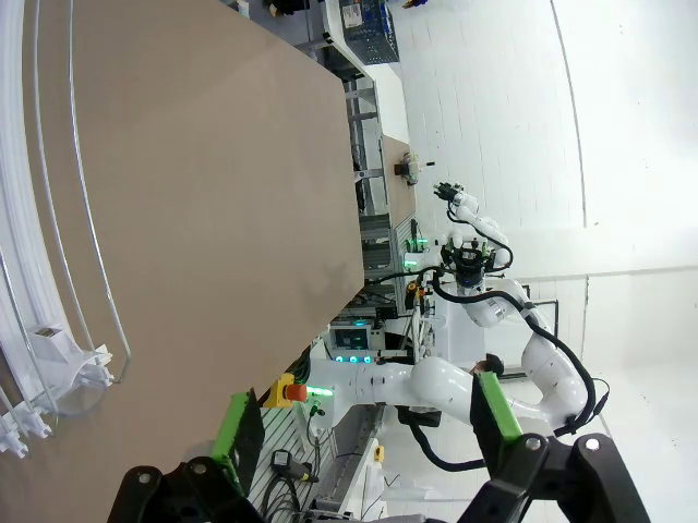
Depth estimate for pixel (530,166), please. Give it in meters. 4.096 m
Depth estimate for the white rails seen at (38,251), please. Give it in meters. 0.233 m
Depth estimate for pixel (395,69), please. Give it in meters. 4.338 m
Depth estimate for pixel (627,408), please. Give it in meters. 3.424 m
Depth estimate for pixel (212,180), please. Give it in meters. 0.469 m
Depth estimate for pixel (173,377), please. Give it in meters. 0.387 m
